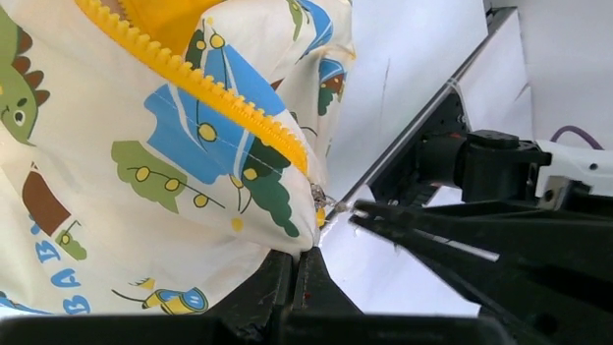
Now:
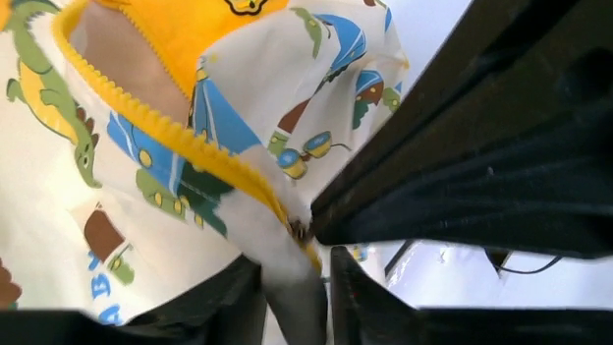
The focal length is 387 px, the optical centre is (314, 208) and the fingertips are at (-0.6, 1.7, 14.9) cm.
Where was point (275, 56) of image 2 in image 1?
[262, 32]
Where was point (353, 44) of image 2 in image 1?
[323, 33]
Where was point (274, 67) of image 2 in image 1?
[260, 43]
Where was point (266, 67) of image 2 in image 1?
[254, 42]
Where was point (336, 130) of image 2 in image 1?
[301, 112]
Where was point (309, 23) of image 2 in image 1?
[293, 6]
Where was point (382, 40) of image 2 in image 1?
[343, 33]
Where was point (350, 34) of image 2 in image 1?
[323, 23]
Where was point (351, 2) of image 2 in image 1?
out of view
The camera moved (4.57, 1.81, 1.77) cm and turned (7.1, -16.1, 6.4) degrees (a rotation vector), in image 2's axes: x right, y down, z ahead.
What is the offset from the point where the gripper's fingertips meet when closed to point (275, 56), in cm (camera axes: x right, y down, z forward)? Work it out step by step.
In image 1: (262, 32)
Lens distortion: small
Without the rotation = (262, 32) rotated by (-7.1, 16.1, -6.4) degrees = (355, 88)
Parallax in x = 355 - 275 = 80 px
Pixels from centre = 355 - 314 = 41 px
Depth = (focal length * move right - pixels from centre * move ahead) / parallax = (387 * 4.57 - 41 * 1.77) / 80 = (1768.59 - 72.57) / 80 = 1696.02 / 80 = 21.2 cm
Right of the camera = (x - centre x) * depth / focal length = (275 - 314) * 21.2 / 387 = -2.1 cm
Down from the camera = (y - centre y) * depth / focal length = (56 - 208) * 21.2 / 387 = -8.3 cm
From the fingertips = (right, down, depth) - fingertips = (-2.1, -8.3, 21.2) - (-0.6, 1.7, 14.9) = (-1.5, -10.0, 6.3) cm
If I closed now, would that point be between the fingertips? no
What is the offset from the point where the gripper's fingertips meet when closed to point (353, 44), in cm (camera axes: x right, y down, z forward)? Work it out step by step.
In image 1: (323, 33)
Lens distortion: small
Without the rotation = (323, 33) rotated by (-7.1, 16.1, -6.4) degrees = (415, 77)
Parallax in x = 415 - 353 = 62 px
Pixels from centre = 415 - 314 = 101 px
Depth = (focal length * move right - pixels from centre * move ahead) / parallax = (387 * 4.57 - 101 * 1.77) / 62 = (1768.59 - 178.77) / 62 = 1589.82 / 62 = 25.6 cm
Right of the camera = (x - centre x) * depth / focal length = (353 - 314) * 25.6 / 387 = 2.6 cm
Down from the camera = (y - centre y) * depth / focal length = (44 - 208) * 25.6 / 387 = -10.8 cm
From the fingertips = (right, down, depth) - fingertips = (2.6, -10.8, 25.6) - (-0.6, 1.7, 14.9) = (3.2, -12.5, 10.7) cm
If I closed now, would that point be between the fingertips? no
